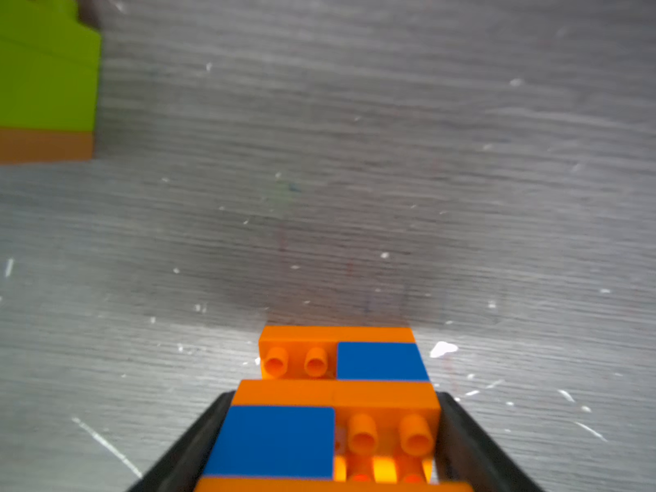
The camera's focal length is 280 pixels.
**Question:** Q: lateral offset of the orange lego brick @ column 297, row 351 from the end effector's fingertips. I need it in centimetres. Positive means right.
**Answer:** -1.9

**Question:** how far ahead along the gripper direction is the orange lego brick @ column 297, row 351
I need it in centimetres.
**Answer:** 1.7

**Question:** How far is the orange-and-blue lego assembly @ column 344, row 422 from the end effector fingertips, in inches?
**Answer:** 0.5

